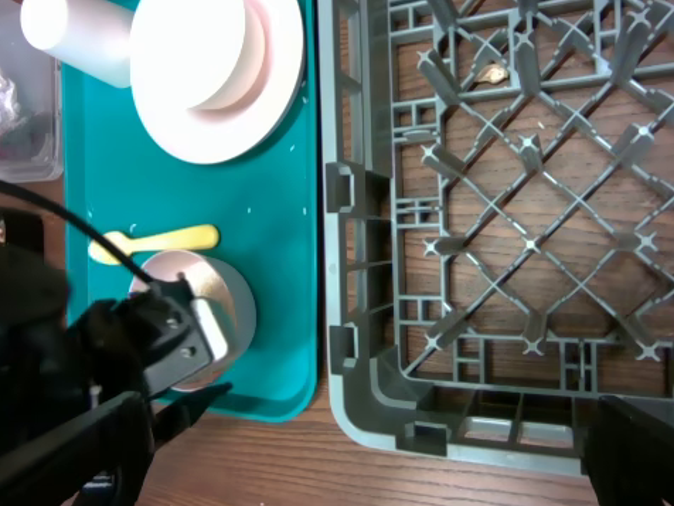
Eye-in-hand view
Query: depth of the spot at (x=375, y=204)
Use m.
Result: 0.323m
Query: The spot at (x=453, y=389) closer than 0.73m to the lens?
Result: Yes
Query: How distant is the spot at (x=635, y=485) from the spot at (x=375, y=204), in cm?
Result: 25.8cm
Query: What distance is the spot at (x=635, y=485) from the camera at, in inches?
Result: 3.0in
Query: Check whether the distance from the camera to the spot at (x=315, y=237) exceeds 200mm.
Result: Yes
